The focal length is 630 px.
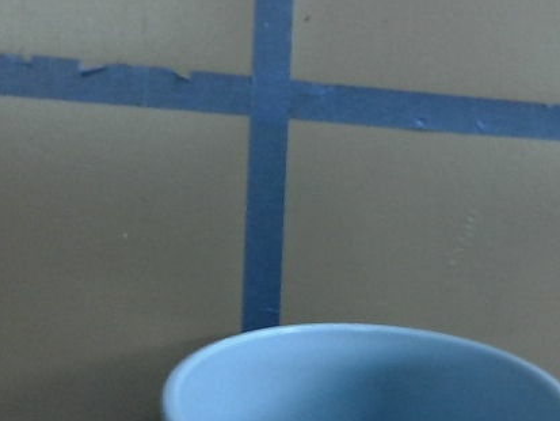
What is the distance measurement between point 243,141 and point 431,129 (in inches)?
2.03

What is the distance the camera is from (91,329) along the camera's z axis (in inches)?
6.24

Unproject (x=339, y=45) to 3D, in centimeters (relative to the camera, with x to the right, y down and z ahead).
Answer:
(1.6, -4.3, 16.8)

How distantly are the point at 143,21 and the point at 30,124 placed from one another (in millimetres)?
37

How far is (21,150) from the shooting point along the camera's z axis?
6.12 inches

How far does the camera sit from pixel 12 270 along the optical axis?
0.510ft

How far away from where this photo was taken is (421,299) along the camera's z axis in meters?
0.17

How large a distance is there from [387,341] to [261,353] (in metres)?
0.03

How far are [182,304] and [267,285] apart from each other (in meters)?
0.02

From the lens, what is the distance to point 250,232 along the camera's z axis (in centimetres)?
16.5

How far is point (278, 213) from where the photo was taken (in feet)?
0.54

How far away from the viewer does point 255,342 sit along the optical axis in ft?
0.50

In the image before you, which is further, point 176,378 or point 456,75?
point 456,75

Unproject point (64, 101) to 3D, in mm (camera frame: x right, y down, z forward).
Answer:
(-52, -26, 157)

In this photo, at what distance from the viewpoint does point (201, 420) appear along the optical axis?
0.14m

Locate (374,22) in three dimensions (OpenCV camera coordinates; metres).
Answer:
(0.025, -0.050, 0.169)

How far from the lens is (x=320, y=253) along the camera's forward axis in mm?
168

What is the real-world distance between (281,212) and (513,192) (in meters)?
0.07

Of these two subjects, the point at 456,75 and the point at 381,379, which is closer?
the point at 381,379
